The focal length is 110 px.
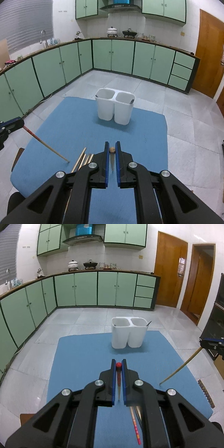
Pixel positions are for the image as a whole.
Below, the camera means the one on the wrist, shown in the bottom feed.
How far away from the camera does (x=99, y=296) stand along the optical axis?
199.2cm

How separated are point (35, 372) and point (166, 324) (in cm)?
207.6

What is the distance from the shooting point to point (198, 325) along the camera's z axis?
1749mm

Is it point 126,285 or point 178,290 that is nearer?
point 126,285

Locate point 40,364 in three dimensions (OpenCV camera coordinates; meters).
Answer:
(-0.787, 0.308, 0.929)

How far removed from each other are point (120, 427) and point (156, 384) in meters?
0.197

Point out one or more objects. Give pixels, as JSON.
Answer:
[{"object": "red-ended chopstick", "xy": [118, 365]}]

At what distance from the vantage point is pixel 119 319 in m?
0.449

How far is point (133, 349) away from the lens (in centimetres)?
47.0

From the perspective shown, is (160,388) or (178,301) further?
(178,301)

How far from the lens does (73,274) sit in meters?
1.693

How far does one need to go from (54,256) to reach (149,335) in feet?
9.425

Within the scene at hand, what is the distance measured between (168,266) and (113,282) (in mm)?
1543

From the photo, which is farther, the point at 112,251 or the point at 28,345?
the point at 112,251

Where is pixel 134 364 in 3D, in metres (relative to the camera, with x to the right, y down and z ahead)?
(0.089, 0.114, 0.403)

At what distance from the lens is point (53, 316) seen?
5.933ft

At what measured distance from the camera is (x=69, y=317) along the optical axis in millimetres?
1771

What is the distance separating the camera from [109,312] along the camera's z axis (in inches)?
77.12
